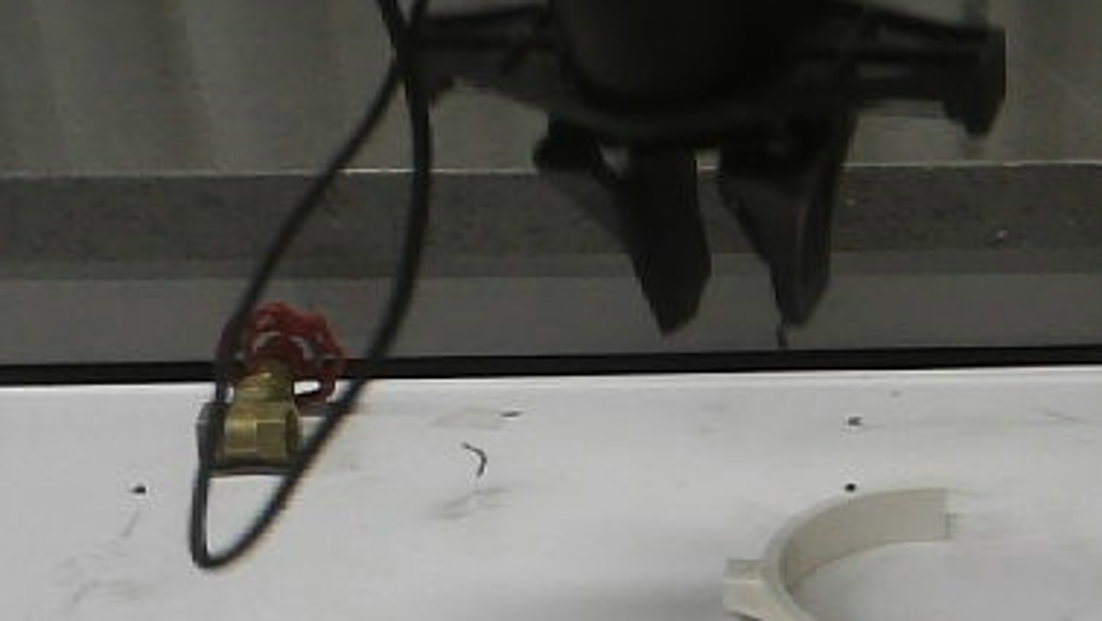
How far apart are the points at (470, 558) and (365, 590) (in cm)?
3.8
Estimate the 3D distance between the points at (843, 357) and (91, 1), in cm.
90.2
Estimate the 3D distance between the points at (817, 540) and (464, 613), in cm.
11.9
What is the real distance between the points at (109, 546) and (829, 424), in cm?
28.5
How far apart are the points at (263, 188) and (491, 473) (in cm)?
17.3
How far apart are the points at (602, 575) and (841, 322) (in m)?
0.220
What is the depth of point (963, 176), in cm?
61.8
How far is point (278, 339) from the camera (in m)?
0.599
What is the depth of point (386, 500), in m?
0.549
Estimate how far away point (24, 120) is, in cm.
132.3
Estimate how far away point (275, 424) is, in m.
0.561
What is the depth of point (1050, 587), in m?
0.479
